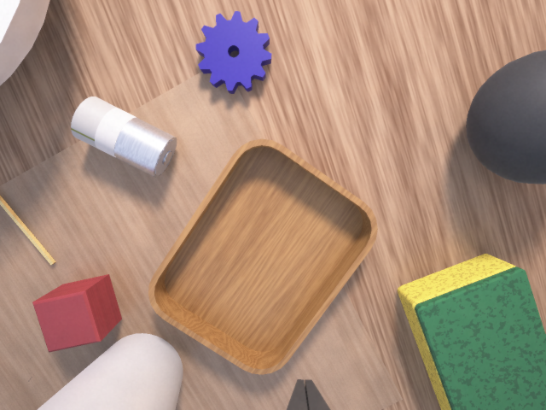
The camera is separated from the tray @ [262, 257] by 21.5 cm.
The distance separating the cube @ [78, 313] and the tray @ [262, 257] is roughly 10.9 cm.
The z-distance from the camera to the gear @ [229, 43] is 19.2 cm.
Measured from the camera, the closer of the ball @ [512, 120] and the sponge @ [479, 336] is the ball.
The estimated depth of the battery @ [123, 136] from the camera is 18.3 cm.
